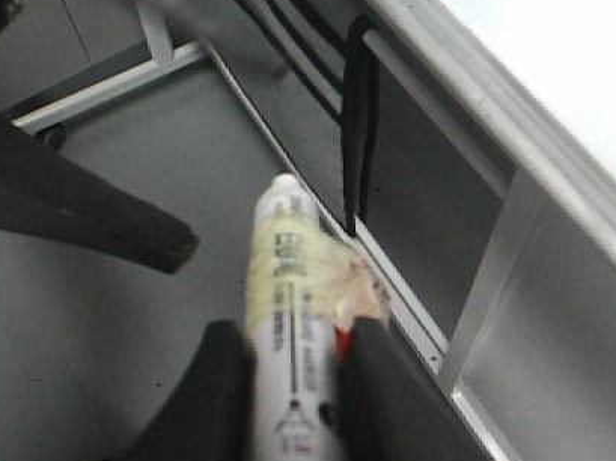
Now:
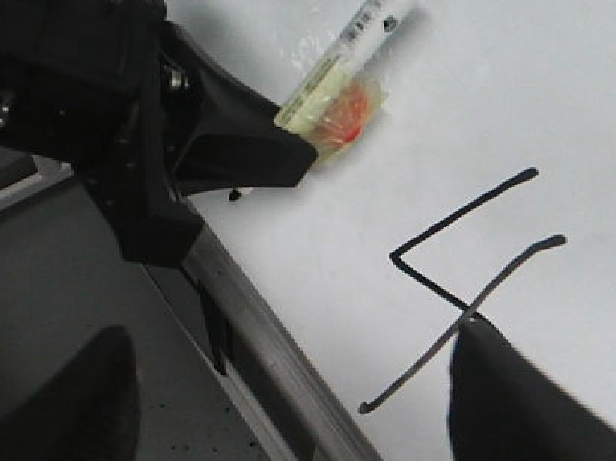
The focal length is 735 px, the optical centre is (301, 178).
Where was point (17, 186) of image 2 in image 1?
[130, 74]
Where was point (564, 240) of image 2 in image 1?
out of view
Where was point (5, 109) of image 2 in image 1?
moved
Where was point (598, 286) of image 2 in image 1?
out of view
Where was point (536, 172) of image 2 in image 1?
out of view
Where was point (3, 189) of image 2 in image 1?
[117, 76]
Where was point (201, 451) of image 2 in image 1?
hidden
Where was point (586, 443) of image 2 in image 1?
on the gripper
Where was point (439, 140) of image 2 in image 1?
out of view
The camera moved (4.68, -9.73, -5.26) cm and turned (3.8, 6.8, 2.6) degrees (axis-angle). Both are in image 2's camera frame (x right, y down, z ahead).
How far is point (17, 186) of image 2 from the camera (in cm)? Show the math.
In image 1: (130, 74)
Lens distortion: small
With the camera's turn undone = (130, 74) rotated by (-3.8, -6.8, -2.6) degrees = (33, 131)
Parallax in y = 131 - 186 = -55 px
Pixels from centre = 131 - 178 = -47 px
Depth = (focal length × move down - pixels from centre × move ahead) / parallax = (735 × (-9.73) - (-47) × (-5.26)) / (-55) = (-7151.55 - 247.22) / (-55) = -7398.77 / (-55) = 134.5 cm
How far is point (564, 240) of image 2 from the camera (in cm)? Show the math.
In image 1: out of view, so can't triangulate
Depth ≈ 27.6 cm
